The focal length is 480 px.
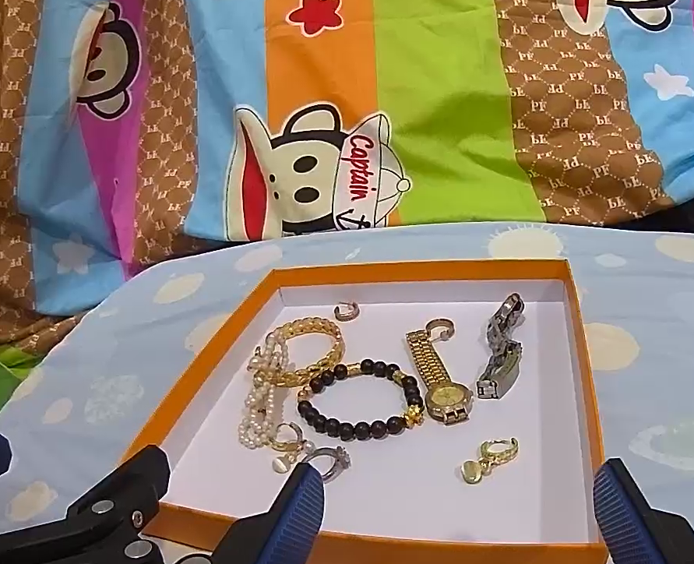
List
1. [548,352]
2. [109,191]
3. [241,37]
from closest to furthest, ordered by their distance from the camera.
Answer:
[548,352] < [241,37] < [109,191]

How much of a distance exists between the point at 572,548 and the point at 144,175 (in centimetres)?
67.1

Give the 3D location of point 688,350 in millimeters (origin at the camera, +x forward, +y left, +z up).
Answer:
(222, -192, -35)

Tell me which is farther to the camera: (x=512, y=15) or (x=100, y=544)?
(x=512, y=15)

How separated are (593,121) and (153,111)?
0.585 metres

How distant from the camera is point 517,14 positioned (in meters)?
0.496

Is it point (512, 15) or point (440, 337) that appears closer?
point (440, 337)

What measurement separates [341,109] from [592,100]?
0.285 m

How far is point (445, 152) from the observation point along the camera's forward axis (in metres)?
0.524

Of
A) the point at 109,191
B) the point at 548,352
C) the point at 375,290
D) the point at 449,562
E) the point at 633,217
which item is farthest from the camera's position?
the point at 109,191

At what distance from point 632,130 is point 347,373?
41.3 cm

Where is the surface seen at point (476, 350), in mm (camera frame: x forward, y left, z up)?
(268, -74, -39)

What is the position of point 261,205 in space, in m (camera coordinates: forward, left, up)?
(0.556, 0.102, 0.090)

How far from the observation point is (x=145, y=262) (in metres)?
0.620

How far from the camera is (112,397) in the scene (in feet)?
1.007

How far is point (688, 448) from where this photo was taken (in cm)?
16.6

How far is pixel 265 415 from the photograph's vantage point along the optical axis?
0.252 meters

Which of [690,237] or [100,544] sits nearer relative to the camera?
[100,544]

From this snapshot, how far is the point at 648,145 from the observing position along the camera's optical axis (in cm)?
42.4

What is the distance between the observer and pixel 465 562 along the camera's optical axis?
5.19 inches

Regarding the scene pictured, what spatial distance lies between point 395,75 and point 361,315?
1.093 ft

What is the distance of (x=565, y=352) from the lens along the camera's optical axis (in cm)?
24.6

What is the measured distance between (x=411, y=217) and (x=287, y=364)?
27.5 cm
